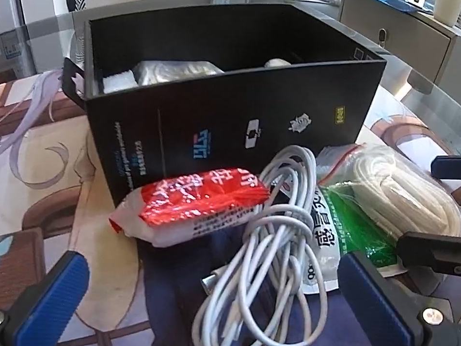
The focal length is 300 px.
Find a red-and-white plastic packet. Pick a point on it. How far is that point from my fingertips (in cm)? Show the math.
Where the fingertips would meet: pixel (213, 244), depth ≈ 13.1 cm
Red-and-white plastic packet: pixel (166, 212), depth ≈ 9.9 cm
Forward = object depth - fingertip depth = 9.9 - 13.1 = -3.2 cm
Right of the fingertips ≈ -1.6 cm
Down from the fingertips ≈ -1.9 cm
Total distance = √(forward² + right² + down²) = √((-3.2)² + (-1.6)² + (-1.9)²) = 4.1 cm
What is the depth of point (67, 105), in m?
0.237
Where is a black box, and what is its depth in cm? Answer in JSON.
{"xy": [233, 118], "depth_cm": 14.8}
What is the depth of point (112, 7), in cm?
48.5
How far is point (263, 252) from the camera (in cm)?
11.9
